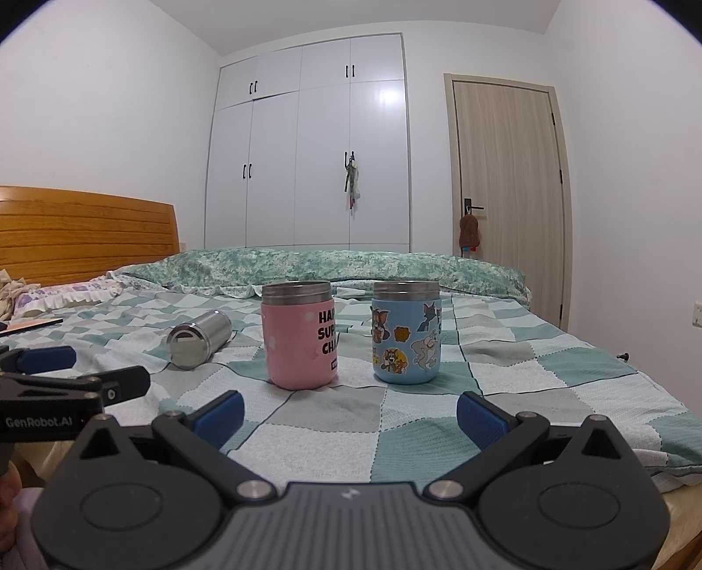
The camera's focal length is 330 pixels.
[request] For this photo, is the surface at (575,343) or the pink cup at (299,336) closer to the camera?
[reply] the pink cup at (299,336)
[request] Which is closest to the camera between the blue cartoon cup at (406,331) and the surface at (211,105)?
[reply] the blue cartoon cup at (406,331)
[request] Can you tell how far the surface at (458,85) is from the camera? Measure in cm.
[reply] 192.1 centimeters
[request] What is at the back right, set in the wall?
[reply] It is a light wooden door with a dark handle.
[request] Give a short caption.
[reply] Gripper facing items on a bed
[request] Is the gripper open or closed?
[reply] Open
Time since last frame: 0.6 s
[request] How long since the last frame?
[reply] 0.6 s
